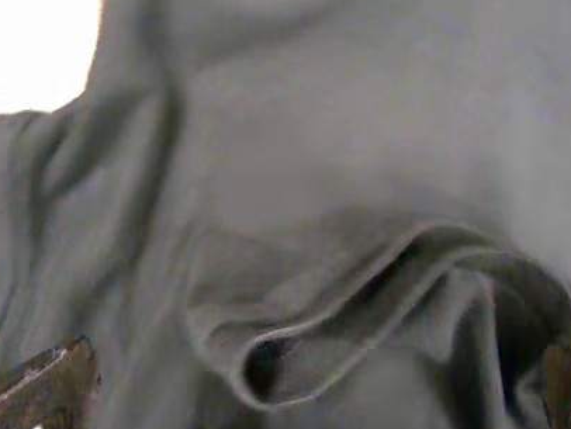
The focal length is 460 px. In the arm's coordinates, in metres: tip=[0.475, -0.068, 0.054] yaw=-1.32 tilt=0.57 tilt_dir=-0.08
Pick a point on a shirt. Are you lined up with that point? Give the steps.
Shirt: pixel (364, 310)
Going straight down, the gripper lands at: (285, 312)
Offset right in the image ≈ 0.028 m
Offset up in the image ≈ 0.000 m
Image right, in the arm's axes = (cos(yaw), sin(yaw)) = (cos(-1.32), sin(-1.32)) = (0.248, -0.969)
Image up, in the arm's axes = (-sin(yaw), cos(yaw)) = (0.969, 0.248)
Move = offset right * image right + offset up * image up = 0.028 * (0.248, -0.969) + 0.000 * (0.969, 0.248) = (0.007, -0.027) m
Goal = tip + move = (0.475, -0.068) + (0.007, -0.027) = (0.482, -0.095) m
Length of the move = sqrt(0.007^2 + (-0.027)^2) = 0.028 m
Lined up (within 0.02 m)? 0.028 >= 0.02, so no
